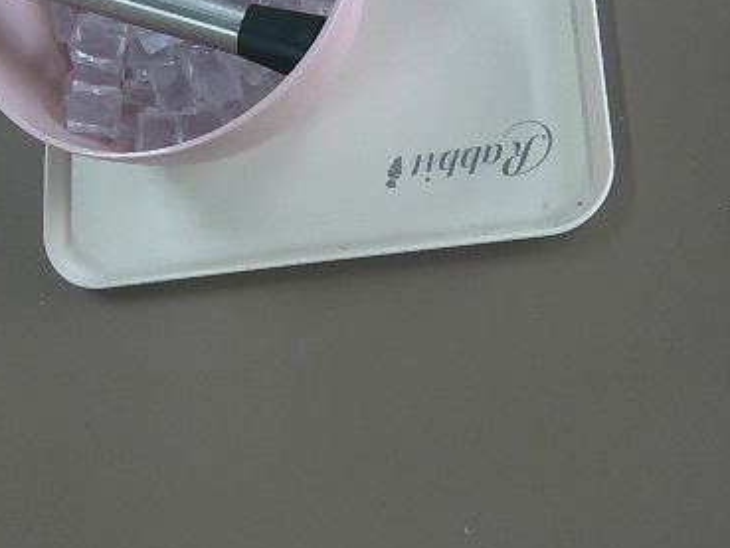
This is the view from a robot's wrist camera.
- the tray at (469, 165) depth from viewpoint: 46.2 cm
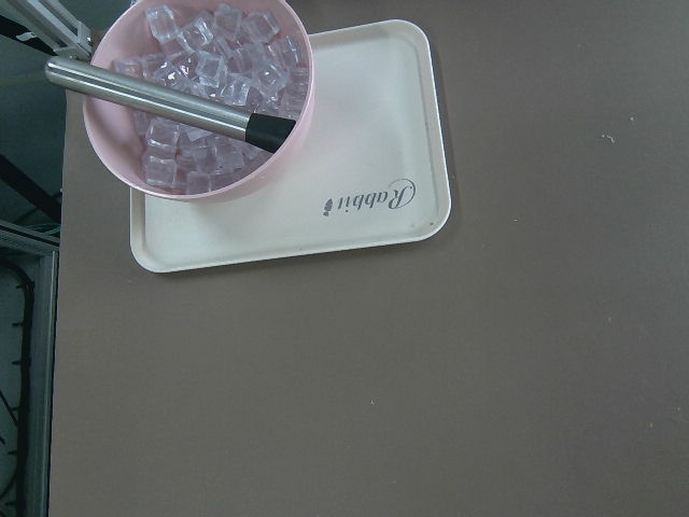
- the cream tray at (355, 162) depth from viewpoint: 47.0 cm
